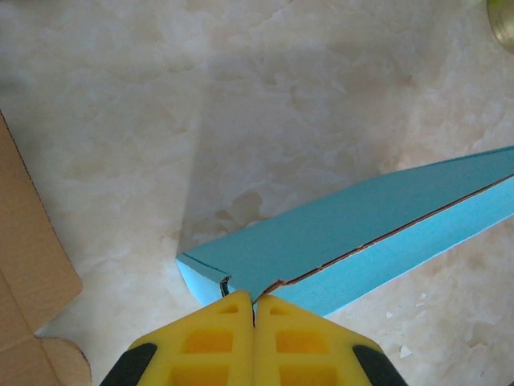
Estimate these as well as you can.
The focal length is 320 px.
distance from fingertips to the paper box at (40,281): 16 centimeters
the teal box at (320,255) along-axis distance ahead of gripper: 3 centimeters
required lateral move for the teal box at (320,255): Right
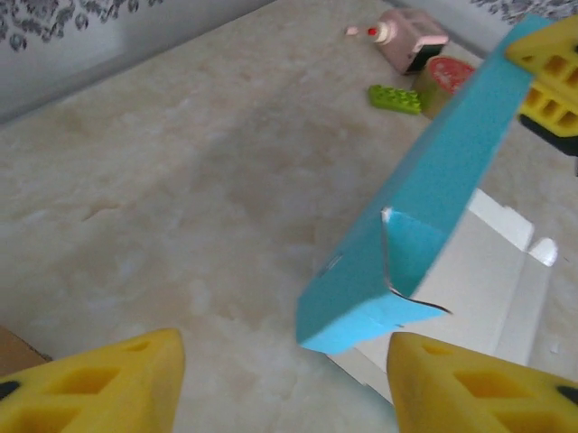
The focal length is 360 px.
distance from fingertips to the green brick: 41 centimeters
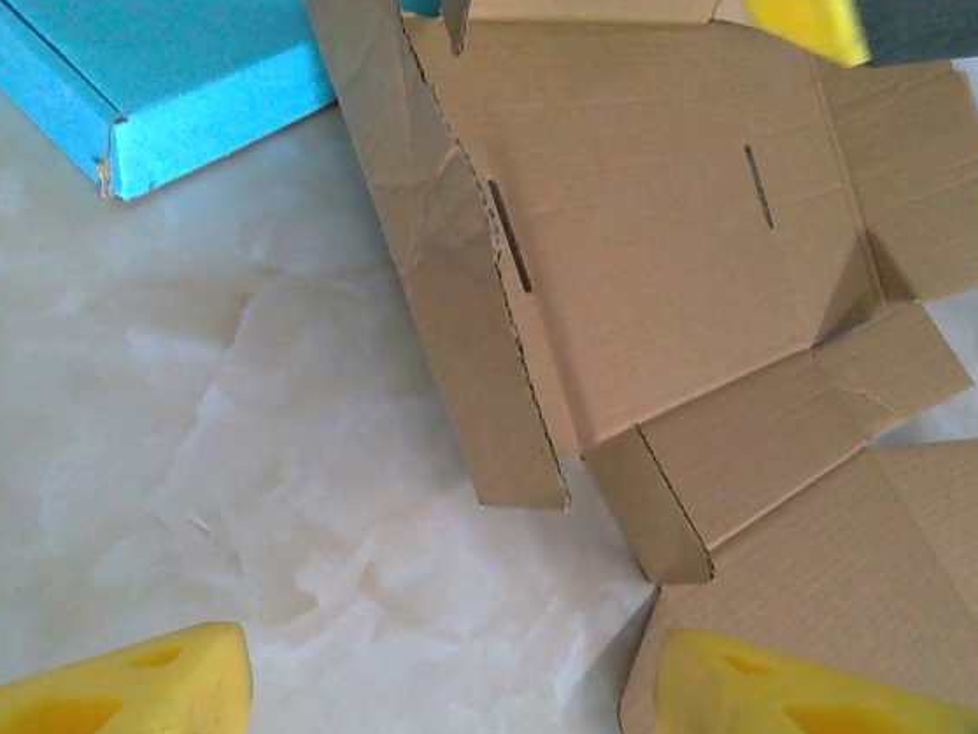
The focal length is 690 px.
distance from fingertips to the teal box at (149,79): 17 centimeters
